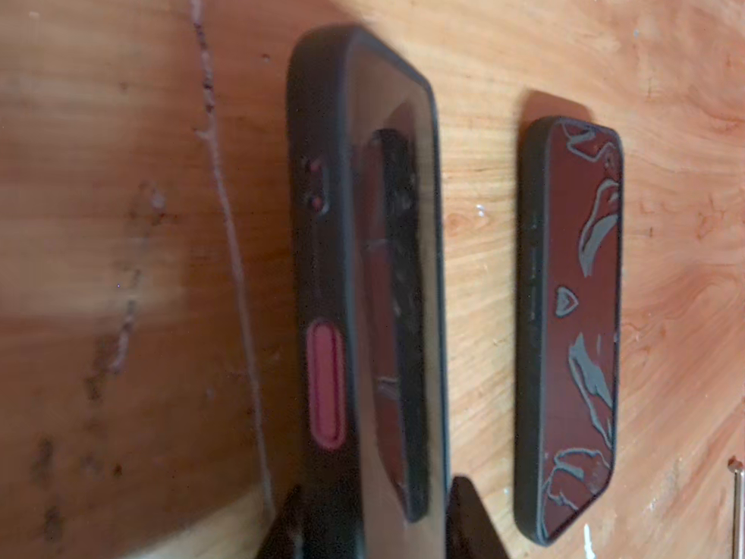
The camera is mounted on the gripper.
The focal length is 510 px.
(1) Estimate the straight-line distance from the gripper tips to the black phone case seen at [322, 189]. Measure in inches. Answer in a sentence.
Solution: The Euclidean distance from the gripper fingertips to the black phone case seen at [322, 189] is 2.3in.
